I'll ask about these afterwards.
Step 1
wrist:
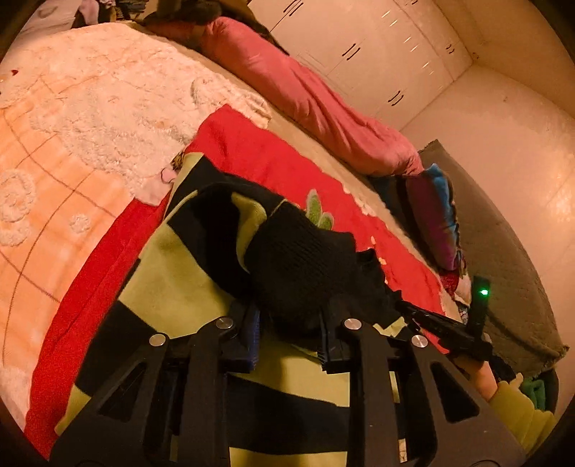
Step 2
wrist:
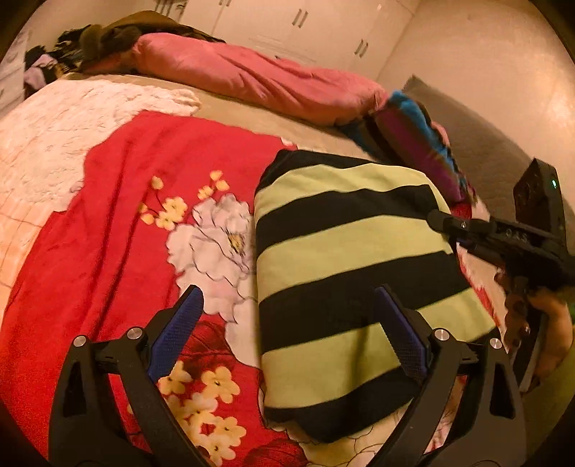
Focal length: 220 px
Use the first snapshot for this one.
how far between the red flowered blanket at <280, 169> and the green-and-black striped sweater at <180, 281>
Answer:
0.250 metres
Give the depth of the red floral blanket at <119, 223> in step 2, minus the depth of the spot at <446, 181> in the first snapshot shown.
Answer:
-0.449 metres
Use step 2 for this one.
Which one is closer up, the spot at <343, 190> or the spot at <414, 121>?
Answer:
the spot at <343, 190>
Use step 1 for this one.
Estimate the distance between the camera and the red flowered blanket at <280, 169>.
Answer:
0.320 metres
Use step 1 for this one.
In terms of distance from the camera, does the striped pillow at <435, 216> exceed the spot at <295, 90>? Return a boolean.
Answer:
true
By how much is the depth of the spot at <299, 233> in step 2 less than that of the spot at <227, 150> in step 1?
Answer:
0.050 metres
